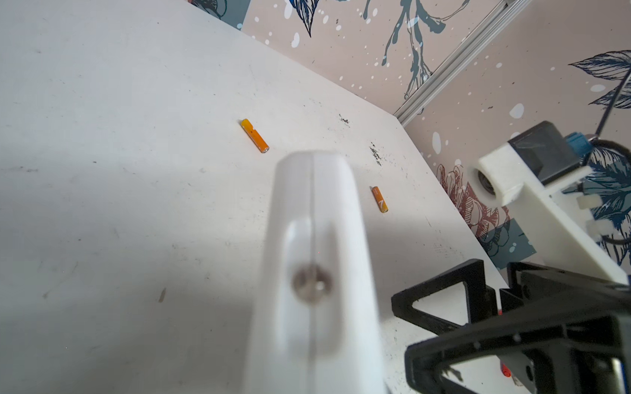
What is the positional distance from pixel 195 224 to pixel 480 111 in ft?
2.514

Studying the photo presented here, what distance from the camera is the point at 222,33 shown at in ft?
1.325

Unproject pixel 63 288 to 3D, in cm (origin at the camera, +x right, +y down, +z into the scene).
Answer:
(-13.3, 4.5, 13.7)

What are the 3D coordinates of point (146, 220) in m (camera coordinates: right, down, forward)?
(-0.119, 0.015, 0.180)

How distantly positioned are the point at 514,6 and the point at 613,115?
0.340m

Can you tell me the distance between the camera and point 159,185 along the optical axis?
0.200 metres

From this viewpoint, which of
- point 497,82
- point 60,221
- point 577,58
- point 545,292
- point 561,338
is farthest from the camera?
point 497,82

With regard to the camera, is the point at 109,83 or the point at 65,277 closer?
the point at 65,277

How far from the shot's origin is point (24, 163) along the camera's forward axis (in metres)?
0.157

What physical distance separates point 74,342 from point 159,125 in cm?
16.6

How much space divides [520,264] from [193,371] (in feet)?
0.755

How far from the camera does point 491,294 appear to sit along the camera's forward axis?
19.5cm

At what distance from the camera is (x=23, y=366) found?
0.380 ft

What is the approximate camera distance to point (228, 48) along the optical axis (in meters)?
0.388

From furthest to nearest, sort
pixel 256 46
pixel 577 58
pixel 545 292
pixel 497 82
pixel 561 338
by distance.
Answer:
pixel 497 82, pixel 577 58, pixel 256 46, pixel 545 292, pixel 561 338

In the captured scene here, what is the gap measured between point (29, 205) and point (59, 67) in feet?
0.410

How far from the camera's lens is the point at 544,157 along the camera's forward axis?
139 millimetres

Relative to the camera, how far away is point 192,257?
0.608 feet

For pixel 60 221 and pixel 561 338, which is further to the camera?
pixel 60 221

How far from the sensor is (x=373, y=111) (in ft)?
2.246

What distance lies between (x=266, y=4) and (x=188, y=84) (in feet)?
0.950

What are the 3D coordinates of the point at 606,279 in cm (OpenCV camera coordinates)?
(14.2, 3.8, 11.9)
